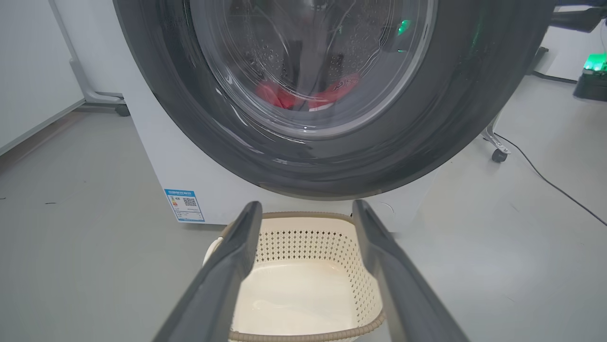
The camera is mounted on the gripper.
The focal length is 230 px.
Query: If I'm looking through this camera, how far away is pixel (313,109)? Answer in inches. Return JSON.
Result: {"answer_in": 15.0}
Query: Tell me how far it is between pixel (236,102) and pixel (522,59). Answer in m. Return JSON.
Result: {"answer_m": 0.359}
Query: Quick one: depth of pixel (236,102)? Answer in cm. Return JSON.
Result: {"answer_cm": 36.4}
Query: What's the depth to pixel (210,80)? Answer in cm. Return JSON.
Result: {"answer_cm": 33.8}
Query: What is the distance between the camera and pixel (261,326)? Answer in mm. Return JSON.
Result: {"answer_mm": 378}
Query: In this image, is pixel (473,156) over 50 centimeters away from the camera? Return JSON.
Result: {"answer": true}
